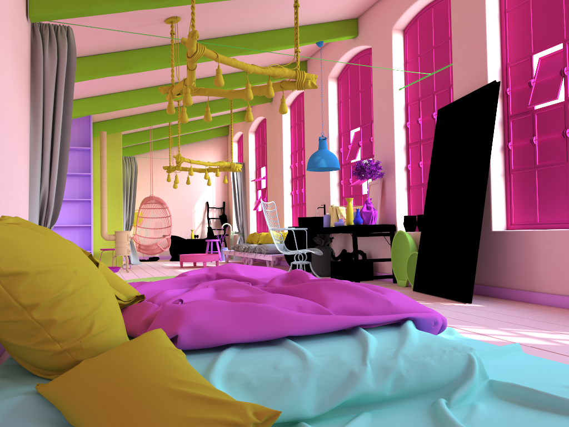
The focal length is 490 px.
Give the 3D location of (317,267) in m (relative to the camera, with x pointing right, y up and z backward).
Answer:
(0.53, -0.78, -8.04)

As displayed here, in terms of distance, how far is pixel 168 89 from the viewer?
19.4 ft

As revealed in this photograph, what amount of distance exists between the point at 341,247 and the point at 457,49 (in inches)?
149

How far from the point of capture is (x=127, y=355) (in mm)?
1577

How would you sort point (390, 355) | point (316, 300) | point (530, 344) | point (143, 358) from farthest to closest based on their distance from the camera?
point (530, 344), point (316, 300), point (390, 355), point (143, 358)

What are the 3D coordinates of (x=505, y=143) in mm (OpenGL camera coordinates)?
(2383, 818, -5303)

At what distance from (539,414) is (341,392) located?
764 millimetres

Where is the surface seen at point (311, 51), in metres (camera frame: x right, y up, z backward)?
(0.50, 3.11, -9.18)

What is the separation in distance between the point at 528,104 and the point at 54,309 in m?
4.80

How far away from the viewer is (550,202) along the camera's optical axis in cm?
481

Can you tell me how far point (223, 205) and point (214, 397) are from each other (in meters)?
14.2

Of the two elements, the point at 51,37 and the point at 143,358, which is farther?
the point at 51,37

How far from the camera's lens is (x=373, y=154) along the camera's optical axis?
25.7ft

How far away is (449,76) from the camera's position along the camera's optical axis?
6153mm

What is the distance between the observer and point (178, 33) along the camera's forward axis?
6.46 m

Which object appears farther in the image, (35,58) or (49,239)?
(35,58)

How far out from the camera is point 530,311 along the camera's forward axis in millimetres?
4301

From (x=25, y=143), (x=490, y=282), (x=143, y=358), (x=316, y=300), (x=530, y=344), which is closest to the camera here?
(x=143, y=358)

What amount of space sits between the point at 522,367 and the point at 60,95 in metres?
4.37

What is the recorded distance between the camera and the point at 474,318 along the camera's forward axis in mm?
3969

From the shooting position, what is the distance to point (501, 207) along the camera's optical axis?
528cm

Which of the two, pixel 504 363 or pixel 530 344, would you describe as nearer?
pixel 504 363

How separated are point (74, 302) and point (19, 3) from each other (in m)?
3.30
